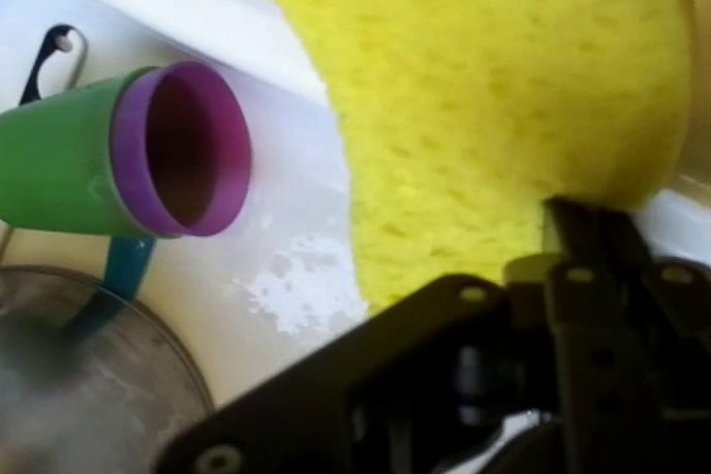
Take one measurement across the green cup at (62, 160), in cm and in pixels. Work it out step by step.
Actual size ≈ 5.9 cm
Edges: (61, 92), (65, 231)
Size in pixels = sqrt((65 - 61)^2 + (231 - 92)^2) = 139 px
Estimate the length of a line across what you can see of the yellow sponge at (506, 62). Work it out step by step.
Actual size ≈ 7.0 cm
Edges: (339, 117), (692, 1)
Size in pixels = sqrt((692 - 339)^2 + (117 - 1)^2) = 372 px
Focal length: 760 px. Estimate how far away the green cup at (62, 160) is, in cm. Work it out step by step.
Depth = focal length * actual size / size in pixels = 760 * 5.9 / 139 = 32.3 cm
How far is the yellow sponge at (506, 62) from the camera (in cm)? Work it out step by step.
Depth = focal length * actual size / size in pixels = 760 * 7.0 / 372 = 14.3 cm
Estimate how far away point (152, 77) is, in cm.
30.4
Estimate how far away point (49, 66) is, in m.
0.368
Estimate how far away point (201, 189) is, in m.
0.351
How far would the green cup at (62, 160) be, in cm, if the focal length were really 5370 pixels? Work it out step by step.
Depth = focal length * actual size / size in pixels = 5370 * 5.9 / 139 = 227.9 cm
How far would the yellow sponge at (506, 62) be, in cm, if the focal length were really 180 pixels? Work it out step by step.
Depth = focal length * actual size / size in pixels = 180 * 7.0 / 372 = 3.4 cm
